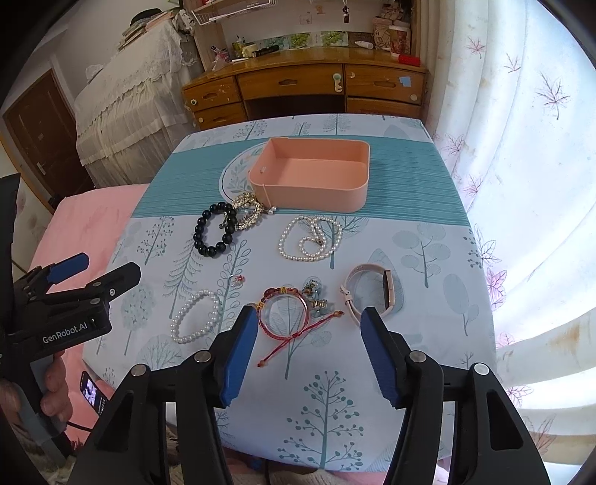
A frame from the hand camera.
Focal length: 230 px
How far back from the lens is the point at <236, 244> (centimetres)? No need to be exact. 32 centimetres
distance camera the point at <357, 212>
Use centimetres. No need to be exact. 32 centimetres
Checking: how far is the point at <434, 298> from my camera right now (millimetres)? 244 millimetres
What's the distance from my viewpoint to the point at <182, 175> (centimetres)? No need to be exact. 44 centimetres
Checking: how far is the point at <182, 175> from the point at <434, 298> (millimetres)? 537 millimetres
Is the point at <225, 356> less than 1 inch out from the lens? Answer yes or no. no
